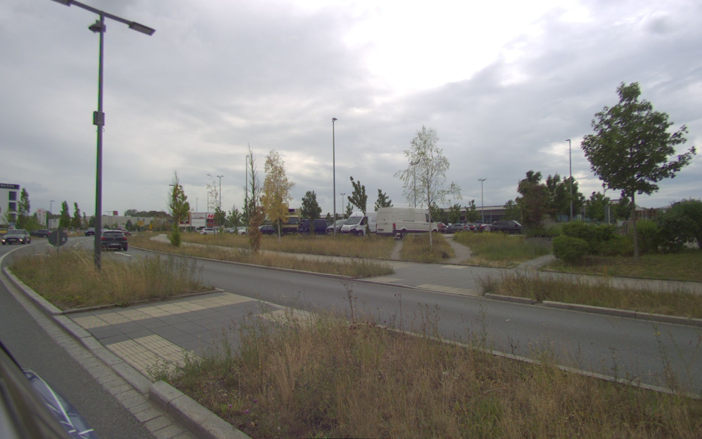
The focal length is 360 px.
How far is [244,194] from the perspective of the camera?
57.6ft

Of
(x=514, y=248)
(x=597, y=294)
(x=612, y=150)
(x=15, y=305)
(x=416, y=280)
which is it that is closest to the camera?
(x=15, y=305)

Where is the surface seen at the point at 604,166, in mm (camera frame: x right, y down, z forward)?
(9933, -1930, 14010)

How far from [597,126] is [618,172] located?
6.30 ft

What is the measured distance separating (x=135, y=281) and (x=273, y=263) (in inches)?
285

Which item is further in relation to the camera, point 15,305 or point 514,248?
point 514,248

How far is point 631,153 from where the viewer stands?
13.2 metres

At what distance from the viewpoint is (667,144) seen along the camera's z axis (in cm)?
1275

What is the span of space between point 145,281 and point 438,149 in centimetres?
1520

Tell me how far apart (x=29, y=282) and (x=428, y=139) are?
55.8ft

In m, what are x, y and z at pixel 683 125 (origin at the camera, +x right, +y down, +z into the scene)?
(11.48, -3.07, 12.39)

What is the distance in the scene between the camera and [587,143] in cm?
1384

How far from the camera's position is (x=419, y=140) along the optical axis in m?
19.1

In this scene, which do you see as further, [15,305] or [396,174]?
[396,174]

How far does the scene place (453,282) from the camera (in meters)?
10.6

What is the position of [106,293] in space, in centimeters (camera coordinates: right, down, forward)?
(-466, 142, 710)

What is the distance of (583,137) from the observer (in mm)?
13814

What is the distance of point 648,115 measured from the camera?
12.2m

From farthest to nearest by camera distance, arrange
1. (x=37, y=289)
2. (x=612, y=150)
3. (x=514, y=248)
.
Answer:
(x=514, y=248), (x=612, y=150), (x=37, y=289)

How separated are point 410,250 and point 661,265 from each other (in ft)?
32.8

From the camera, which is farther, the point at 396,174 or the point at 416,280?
the point at 396,174

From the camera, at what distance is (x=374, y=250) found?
21.7 m

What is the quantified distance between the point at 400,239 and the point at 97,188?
22.2 meters
